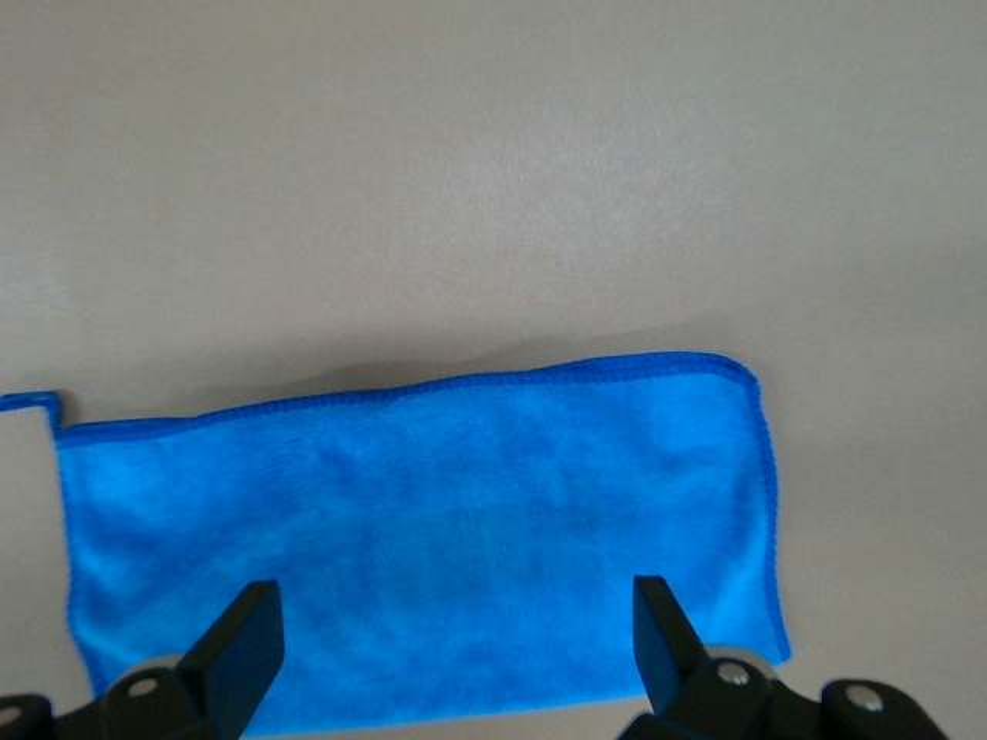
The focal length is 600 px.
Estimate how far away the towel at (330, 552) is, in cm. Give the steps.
Actual span ≈ 29.2 cm
Edges: (71, 569), (774, 524)
Span in pixels = √((774 - 71)² + (569 - 524)²) = 704 px
Distance = focal length × actual span / span in pixels = 600 × 29.2 / 704 = 24.9 cm
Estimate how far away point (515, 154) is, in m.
0.229
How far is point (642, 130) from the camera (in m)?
0.228
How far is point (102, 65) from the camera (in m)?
0.223
